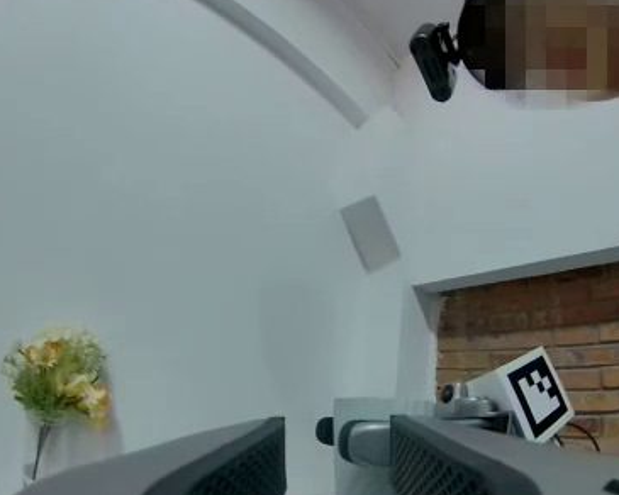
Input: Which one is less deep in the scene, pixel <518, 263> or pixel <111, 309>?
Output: Pixel <111, 309>.
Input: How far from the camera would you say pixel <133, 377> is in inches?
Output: 14.5 inches.
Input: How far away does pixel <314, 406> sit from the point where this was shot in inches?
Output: 22.7 inches.
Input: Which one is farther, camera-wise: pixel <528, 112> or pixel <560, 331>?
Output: Pixel <528, 112>.
